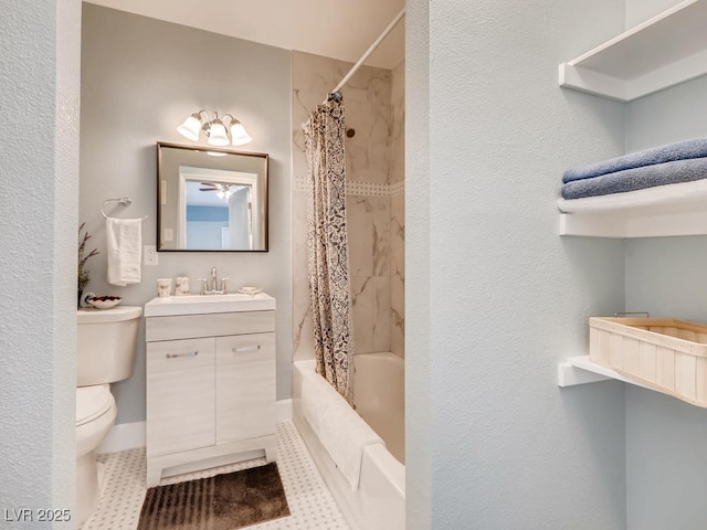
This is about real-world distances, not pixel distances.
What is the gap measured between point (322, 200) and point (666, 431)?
177 cm

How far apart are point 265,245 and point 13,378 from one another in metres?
1.86

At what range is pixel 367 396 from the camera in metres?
2.45

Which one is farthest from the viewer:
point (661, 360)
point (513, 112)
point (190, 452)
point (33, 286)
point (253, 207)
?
point (253, 207)

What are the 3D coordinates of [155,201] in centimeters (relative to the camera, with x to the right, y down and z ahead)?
(-124, -40, 218)

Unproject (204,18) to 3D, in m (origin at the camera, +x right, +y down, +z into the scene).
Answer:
(-0.92, -1.53, 2.16)

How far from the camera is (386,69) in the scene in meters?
2.72

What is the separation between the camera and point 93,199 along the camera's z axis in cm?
205

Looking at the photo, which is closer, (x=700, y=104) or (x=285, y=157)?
(x=700, y=104)

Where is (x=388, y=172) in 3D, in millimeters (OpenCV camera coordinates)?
(276, -733, 2762)

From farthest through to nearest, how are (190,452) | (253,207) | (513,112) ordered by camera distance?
(253,207)
(190,452)
(513,112)

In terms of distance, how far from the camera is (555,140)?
98 cm

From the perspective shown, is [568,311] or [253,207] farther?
[253,207]

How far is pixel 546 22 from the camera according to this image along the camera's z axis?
958mm

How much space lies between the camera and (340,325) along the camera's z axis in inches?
79.2

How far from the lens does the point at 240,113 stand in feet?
7.73

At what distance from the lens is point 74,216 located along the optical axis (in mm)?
684

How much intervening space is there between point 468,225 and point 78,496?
198 centimetres

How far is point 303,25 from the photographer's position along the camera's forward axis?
221 centimetres

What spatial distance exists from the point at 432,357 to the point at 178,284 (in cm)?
187

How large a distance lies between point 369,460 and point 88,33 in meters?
2.74

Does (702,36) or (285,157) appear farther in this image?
(285,157)

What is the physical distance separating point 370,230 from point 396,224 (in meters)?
0.20
